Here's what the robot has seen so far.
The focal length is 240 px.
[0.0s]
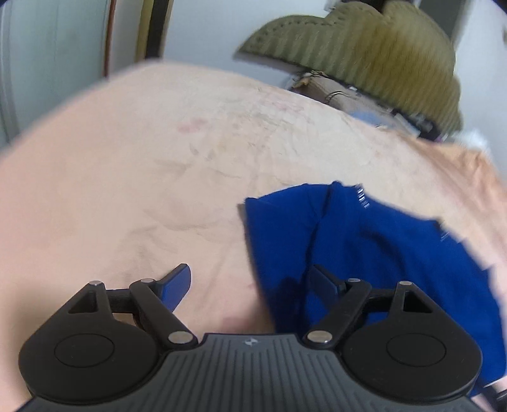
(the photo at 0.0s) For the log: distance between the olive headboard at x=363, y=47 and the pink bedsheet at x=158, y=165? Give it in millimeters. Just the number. 1443
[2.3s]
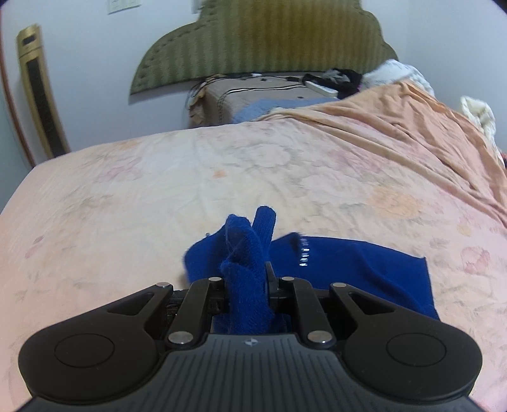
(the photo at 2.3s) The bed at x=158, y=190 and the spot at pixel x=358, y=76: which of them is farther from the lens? spot at pixel x=358, y=76
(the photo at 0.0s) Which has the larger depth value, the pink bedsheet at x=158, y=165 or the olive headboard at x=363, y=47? olive headboard
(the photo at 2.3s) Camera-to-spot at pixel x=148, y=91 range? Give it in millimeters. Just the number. 1079
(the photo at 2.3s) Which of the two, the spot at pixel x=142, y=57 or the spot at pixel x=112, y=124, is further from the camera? spot at pixel x=112, y=124
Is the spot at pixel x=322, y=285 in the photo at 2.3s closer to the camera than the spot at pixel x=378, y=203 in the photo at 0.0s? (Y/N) Y
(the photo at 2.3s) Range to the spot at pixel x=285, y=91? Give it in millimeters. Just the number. 961
